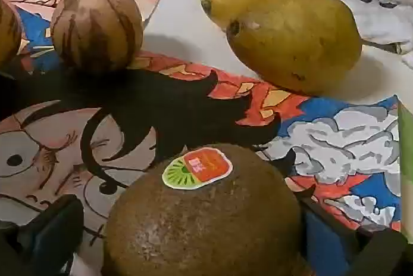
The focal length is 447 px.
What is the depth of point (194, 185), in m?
0.13
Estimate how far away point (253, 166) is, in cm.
13.8
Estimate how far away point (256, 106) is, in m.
0.23
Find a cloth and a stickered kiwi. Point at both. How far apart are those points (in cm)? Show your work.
Cloth: at (338, 131), depth ≈ 21.7 cm
Stickered kiwi: at (201, 232), depth ≈ 12.5 cm
Difference in the image plane ≈ 7.6 cm
Depth difference = 21.7 - 12.5 = 9.2 cm
Straight-line distance = √(difference in the image plane² + depth difference²) = √(7.6² + 9.2²) = 11.9 cm
